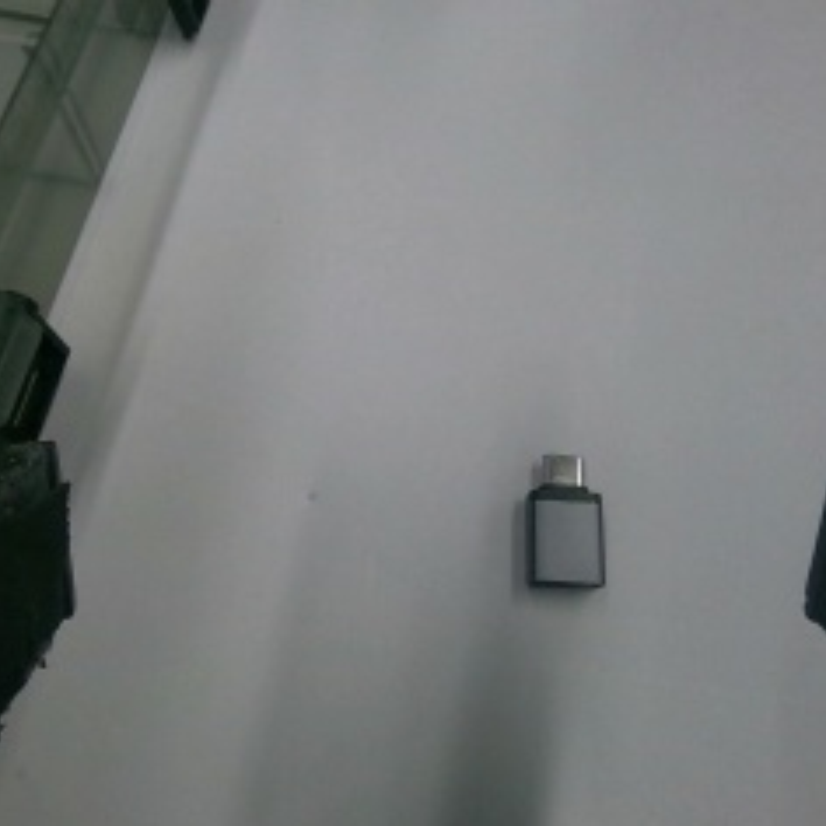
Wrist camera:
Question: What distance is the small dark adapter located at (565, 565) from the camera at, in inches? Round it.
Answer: The depth is 6in.

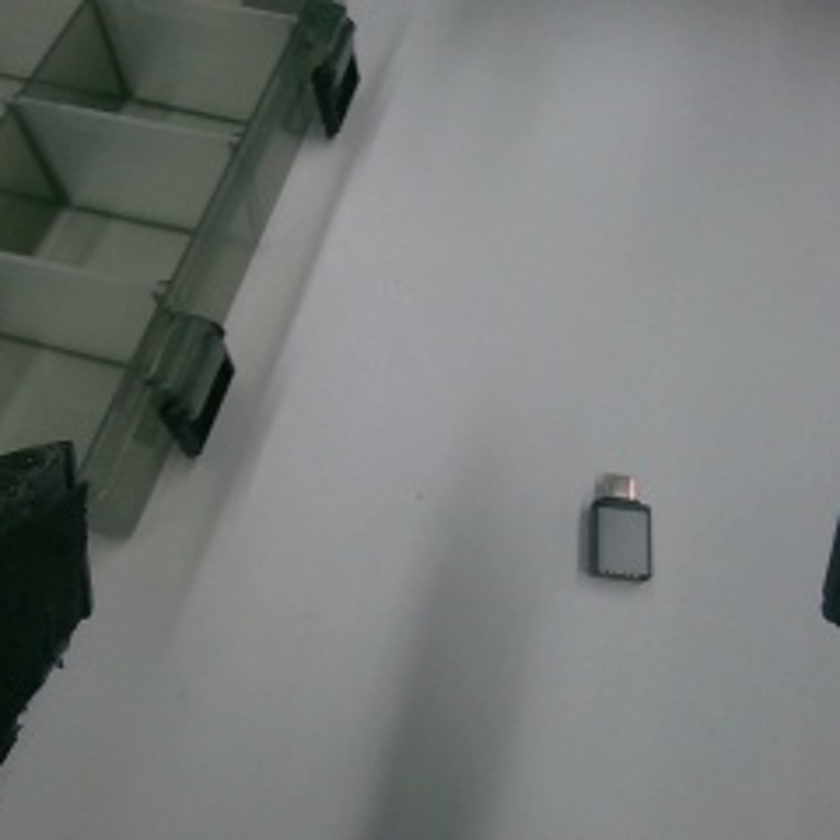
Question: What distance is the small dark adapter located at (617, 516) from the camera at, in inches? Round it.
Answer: The depth is 7in.

